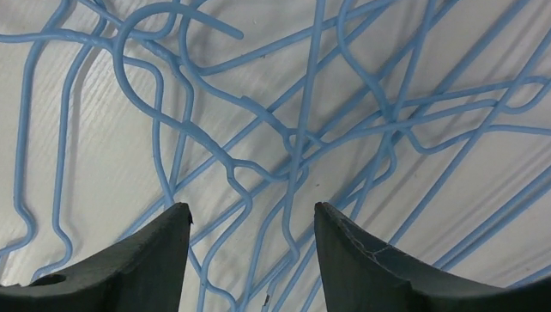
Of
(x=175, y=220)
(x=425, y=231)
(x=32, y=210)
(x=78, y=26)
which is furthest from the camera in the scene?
(x=425, y=231)

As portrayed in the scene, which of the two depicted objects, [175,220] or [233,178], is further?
[233,178]

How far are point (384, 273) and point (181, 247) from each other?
7.6 centimetres

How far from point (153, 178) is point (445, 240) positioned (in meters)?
0.193

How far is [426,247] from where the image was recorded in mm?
249

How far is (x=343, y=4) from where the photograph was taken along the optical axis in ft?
0.659

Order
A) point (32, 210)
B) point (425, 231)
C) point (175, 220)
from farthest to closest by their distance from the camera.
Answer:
point (425, 231), point (32, 210), point (175, 220)

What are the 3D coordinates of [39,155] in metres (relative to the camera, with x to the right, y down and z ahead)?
(-0.138, 0.000, 0.208)

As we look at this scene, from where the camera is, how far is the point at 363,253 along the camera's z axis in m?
0.093

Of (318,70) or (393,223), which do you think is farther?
(393,223)

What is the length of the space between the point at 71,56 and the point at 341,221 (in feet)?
0.560

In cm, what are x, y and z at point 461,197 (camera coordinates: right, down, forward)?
(11.8, 2.6, 24.1)

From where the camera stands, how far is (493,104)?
0.227m

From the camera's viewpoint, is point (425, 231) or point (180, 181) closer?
point (180, 181)

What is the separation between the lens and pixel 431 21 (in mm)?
210

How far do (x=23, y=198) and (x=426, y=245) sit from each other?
0.257 meters

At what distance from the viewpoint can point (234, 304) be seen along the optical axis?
0.806ft

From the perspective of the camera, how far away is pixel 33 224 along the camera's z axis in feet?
0.719

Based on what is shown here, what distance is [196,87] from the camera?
8.15 inches

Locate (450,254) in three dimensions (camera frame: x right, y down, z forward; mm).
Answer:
(116, 66, 252)

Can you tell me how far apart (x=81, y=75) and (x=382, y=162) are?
0.593 feet

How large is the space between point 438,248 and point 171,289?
197 millimetres

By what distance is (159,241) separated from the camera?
0.100 meters
